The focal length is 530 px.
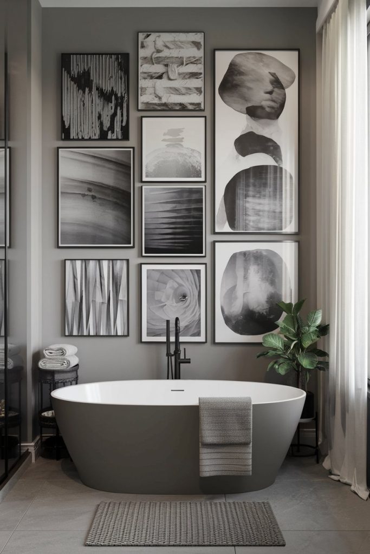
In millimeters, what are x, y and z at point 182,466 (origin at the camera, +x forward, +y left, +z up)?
(3035, 15, -1080)

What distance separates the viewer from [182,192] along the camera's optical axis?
4.01 m

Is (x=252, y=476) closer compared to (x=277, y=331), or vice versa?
(x=252, y=476)

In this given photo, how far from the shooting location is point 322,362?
141 inches

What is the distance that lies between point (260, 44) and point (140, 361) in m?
2.56

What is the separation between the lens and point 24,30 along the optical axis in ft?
12.0

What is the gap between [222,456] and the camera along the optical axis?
9.57ft

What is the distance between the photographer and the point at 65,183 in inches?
158

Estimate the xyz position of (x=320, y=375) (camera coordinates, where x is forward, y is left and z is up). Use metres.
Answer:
(3.96, -1.01, -0.74)

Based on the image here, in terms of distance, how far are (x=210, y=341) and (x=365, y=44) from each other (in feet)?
7.33

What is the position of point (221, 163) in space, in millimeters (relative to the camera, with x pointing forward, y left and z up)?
(3996, -273, 857)

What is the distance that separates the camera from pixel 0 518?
283cm

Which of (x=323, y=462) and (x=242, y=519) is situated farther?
(x=323, y=462)

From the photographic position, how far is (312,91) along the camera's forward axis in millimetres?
4000

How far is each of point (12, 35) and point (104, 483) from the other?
9.33ft

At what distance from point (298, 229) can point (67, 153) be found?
182cm

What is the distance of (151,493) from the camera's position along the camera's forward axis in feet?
10.1

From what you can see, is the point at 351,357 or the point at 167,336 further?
the point at 167,336

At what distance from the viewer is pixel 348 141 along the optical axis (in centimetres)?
324

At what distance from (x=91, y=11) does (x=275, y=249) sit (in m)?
2.27

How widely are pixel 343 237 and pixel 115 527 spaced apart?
6.89 feet
